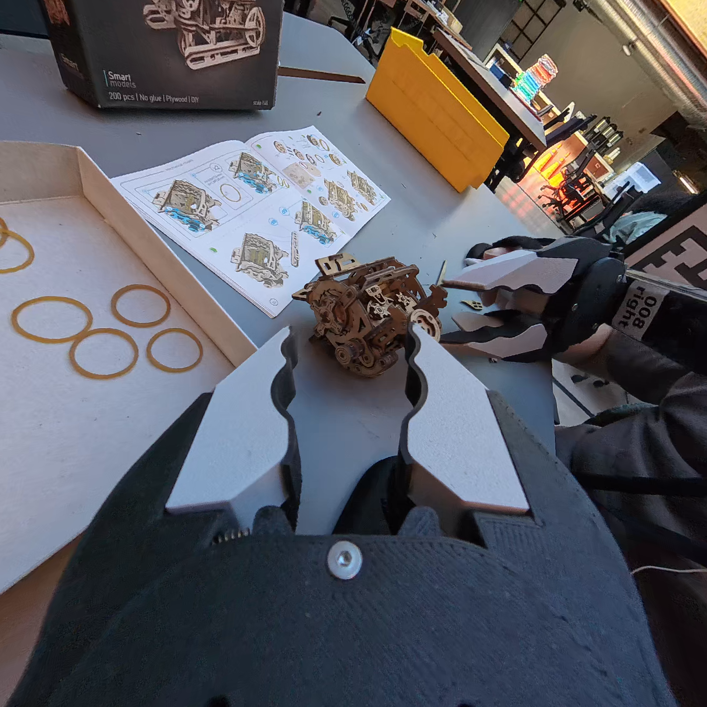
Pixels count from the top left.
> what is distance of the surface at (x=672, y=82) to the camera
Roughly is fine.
Around 485 centimetres.
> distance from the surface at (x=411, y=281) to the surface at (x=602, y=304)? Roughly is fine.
It's about 17 centimetres.
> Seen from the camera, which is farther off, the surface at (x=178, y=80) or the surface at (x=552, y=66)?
It's the surface at (x=552, y=66).
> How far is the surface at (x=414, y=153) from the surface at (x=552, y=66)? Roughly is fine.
690 centimetres
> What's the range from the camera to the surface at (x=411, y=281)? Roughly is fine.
About 20 centimetres from the camera.
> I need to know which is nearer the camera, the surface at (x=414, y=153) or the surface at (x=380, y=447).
The surface at (x=380, y=447) sits closer.
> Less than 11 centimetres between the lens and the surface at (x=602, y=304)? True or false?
False.
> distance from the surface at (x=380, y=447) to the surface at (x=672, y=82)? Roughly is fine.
Best guess: 828 centimetres.
